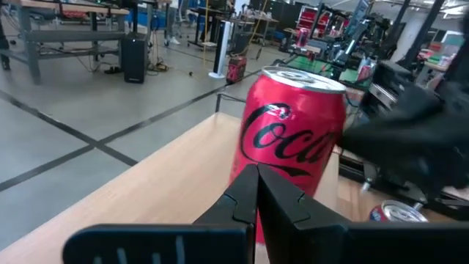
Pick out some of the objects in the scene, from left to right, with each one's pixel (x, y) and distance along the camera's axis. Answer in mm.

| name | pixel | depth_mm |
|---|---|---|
| gray metal workbench | [31, 56] | 2515 |
| black computer tower | [135, 45] | 3117 |

